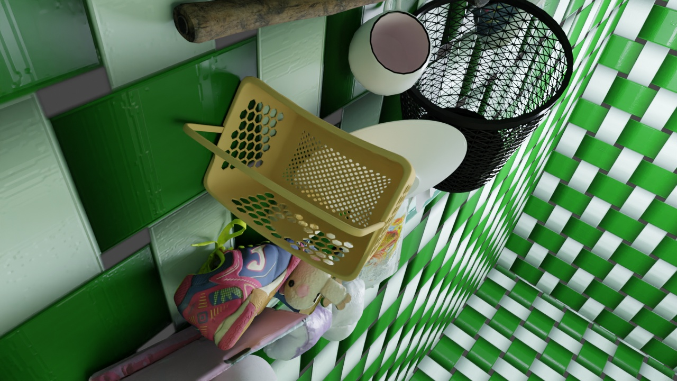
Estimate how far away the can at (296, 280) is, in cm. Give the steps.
Edge pixels: (313, 266), (292, 310)
True size across the view ≈ 7.5 cm
Size in pixels = √((313 - 292)² + (310 - 266)²) = 49 px
Focal length ≈ 490 px
Depth = focal length · true size / size in pixels = 490 · 7.5 / 49 = 75.0 cm
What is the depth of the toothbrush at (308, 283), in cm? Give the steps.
Edge pixels: (286, 278), (343, 307)
True size across the view ≈ 10.7 cm
Size in pixels = √((343 - 286)² + (307 - 278)²) = 64 px
Depth = focal length · true size / size in pixels = 490 · 10.7 / 64 = 81.9 cm
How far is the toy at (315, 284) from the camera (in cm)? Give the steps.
Edge pixels: (289, 274), (344, 308)
True size across the view ≈ 8.8 cm
Size in pixels = √((344 - 289)² + (308 - 274)²) = 65 px
Depth = focal length · true size / size in pixels = 490 · 8.8 / 65 = 66.3 cm
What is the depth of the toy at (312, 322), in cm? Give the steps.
Edge pixels: (269, 358), (363, 282)
True size across the view ≈ 21.3 cm
Size in pixels = √((363 - 269)² + (358 - 282)²) = 121 px
Depth = focal length · true size / size in pixels = 490 · 21.3 / 121 = 86.3 cm
